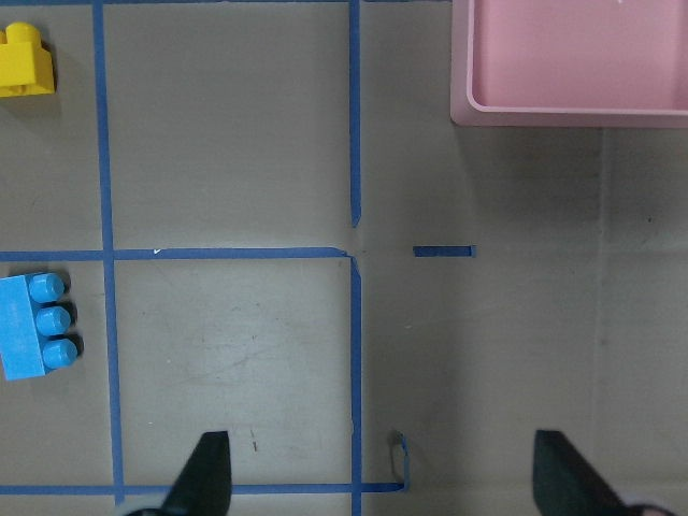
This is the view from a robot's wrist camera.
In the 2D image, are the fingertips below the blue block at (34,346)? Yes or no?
yes
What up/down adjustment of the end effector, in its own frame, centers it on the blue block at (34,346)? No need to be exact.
down 6 centimeters
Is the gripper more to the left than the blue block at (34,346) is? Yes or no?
no
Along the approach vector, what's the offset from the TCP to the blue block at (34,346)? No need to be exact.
~29 centimeters
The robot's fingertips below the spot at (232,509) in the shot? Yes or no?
no
